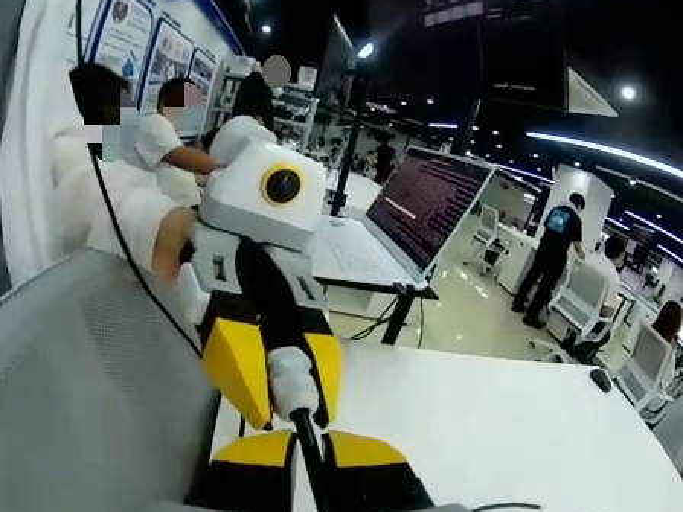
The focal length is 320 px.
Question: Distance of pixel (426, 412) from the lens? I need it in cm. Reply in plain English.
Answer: The camera sees pixel (426, 412) at a depth of 46.6 cm.

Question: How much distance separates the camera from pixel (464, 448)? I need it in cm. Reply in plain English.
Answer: Measured from the camera, pixel (464, 448) is 40.2 cm away.

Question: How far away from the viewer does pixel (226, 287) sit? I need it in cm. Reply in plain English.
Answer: The distance between the lens and pixel (226, 287) is 14.6 cm.

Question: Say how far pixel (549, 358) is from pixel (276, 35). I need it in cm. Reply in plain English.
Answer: Taking depth into account, pixel (549, 358) and pixel (276, 35) are 494.5 cm apart.

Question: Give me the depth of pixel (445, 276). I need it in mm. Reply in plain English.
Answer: Relative to the camera, pixel (445, 276) sits at a depth of 3639 mm.

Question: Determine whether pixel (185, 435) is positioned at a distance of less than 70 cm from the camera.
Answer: yes

